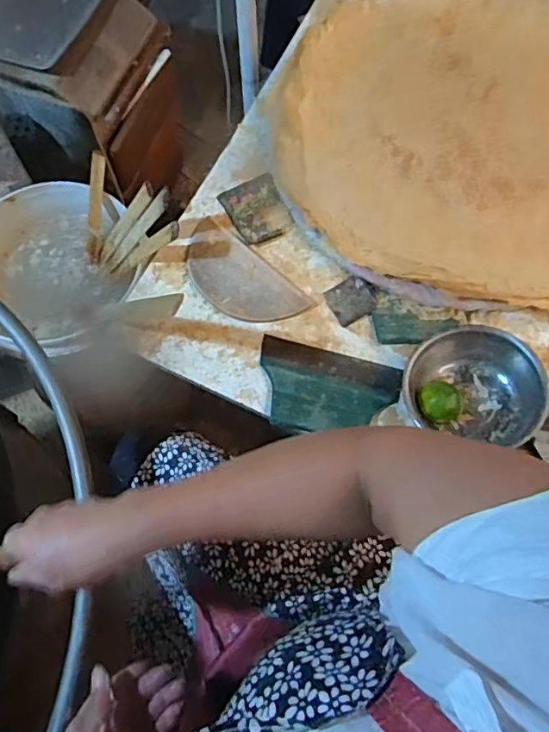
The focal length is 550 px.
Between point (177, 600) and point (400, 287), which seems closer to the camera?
point (177, 600)

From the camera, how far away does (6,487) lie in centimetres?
56.6

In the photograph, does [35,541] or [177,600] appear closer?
[35,541]

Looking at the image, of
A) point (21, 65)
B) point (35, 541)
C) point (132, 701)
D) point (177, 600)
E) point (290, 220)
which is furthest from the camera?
point (21, 65)

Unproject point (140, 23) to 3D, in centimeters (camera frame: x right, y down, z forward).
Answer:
(-30.3, -77.5, 121.3)

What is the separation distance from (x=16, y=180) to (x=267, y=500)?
2.603 ft

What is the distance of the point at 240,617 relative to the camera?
593 mm

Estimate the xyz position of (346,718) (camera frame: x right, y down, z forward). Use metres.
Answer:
(0.033, 0.165, 0.264)

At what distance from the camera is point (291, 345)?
0.773 metres

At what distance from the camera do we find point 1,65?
110.3 centimetres

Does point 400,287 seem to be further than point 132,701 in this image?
Yes

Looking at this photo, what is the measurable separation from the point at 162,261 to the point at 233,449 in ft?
1.700

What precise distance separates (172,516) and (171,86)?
1.300 meters

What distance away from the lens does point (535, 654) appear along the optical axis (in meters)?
0.200

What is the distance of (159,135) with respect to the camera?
5.518ft

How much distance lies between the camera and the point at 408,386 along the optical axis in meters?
0.709

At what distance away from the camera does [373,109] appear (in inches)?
34.92

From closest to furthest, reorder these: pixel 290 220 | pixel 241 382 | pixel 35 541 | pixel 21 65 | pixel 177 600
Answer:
pixel 35 541, pixel 177 600, pixel 241 382, pixel 290 220, pixel 21 65

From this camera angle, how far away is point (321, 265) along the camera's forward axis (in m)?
0.817

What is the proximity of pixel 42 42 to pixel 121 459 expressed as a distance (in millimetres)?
963

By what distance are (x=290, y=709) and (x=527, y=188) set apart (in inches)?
31.68

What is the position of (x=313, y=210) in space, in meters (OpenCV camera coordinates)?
(0.057, -0.230, 0.807)

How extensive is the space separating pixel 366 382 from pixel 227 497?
0.396 meters
